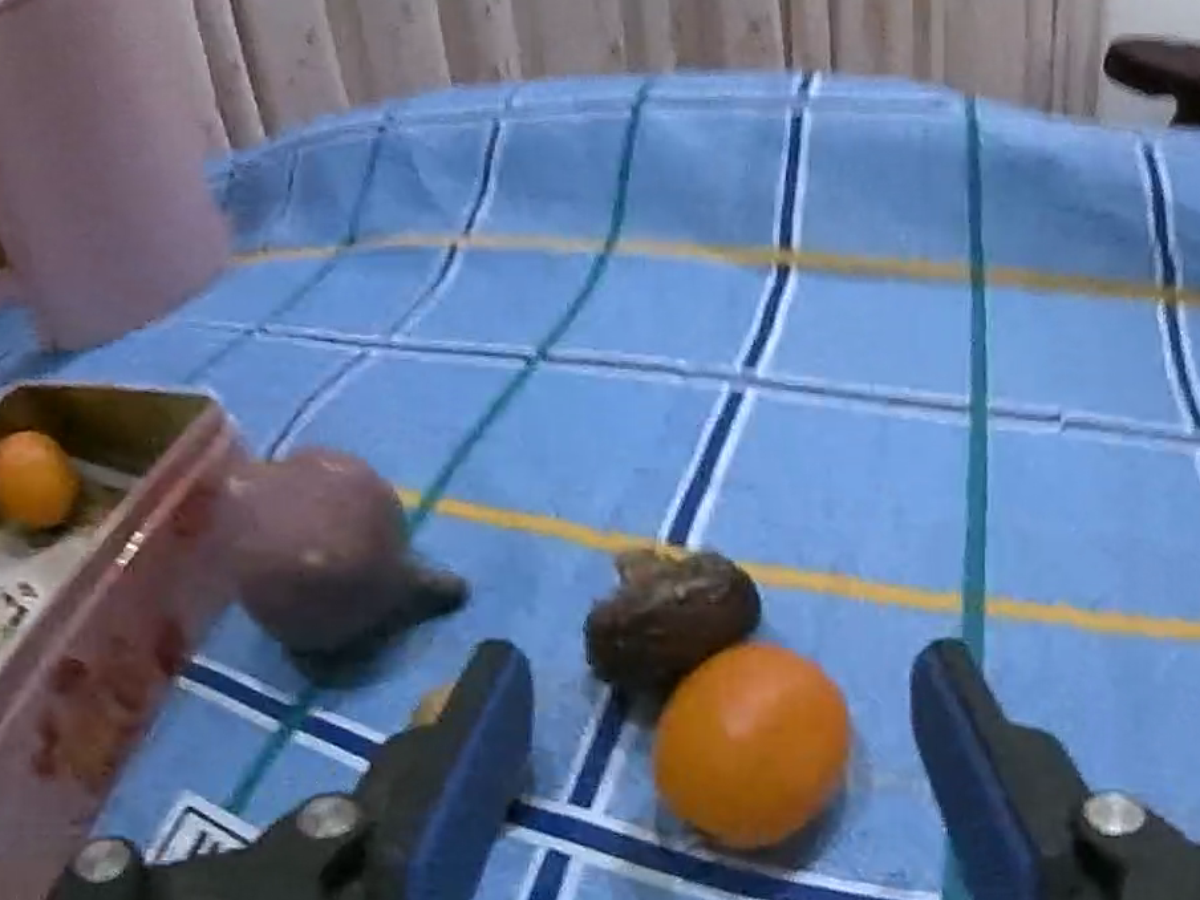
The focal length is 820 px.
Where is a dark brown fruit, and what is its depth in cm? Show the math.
Pixel: (671, 600)
Edge pixels: (590, 667), (733, 561)
Size in the image = √((733 − 590)² + (667 − 561)²) = 178 px
True size ≈ 3.9 cm
Depth = focal length × true size ÷ size in the image = 820 × 3.9 ÷ 178 = 18.0 cm
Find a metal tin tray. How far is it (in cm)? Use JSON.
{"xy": [77, 673], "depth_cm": 14.9}
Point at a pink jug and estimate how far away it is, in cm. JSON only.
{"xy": [57, 149], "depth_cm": 30.3}
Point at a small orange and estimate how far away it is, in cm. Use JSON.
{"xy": [754, 762], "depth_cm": 13.7}
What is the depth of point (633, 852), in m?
0.147
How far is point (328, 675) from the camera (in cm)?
18.5
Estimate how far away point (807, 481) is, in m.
0.229
